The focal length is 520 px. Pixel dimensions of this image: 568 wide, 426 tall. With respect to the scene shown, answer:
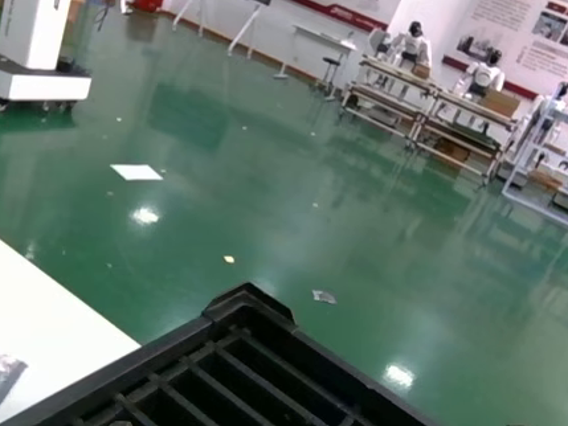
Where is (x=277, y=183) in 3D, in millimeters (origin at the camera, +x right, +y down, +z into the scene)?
(-44, -202, 3527)

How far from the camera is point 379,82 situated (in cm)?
628.7

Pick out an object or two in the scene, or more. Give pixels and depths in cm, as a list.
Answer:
- container (257,397): 47.8 cm

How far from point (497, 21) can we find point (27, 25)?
16.583 ft

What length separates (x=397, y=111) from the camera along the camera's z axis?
6094mm

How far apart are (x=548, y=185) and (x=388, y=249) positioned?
3496 mm

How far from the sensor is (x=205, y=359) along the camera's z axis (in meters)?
0.493

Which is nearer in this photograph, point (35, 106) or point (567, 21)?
point (35, 106)

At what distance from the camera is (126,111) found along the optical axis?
3742 millimetres

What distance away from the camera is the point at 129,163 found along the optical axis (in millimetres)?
2957

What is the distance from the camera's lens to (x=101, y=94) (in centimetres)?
386.6

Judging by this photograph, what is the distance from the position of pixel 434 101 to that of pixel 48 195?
4642mm

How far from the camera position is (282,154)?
415.5cm

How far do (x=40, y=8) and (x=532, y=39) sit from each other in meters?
5.165

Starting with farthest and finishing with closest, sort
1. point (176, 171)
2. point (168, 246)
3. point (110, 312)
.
1. point (176, 171)
2. point (168, 246)
3. point (110, 312)

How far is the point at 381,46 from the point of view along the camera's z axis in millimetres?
6211

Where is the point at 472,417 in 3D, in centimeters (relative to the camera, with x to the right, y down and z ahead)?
(72.1, 78.5, 197.1)

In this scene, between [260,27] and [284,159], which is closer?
[284,159]
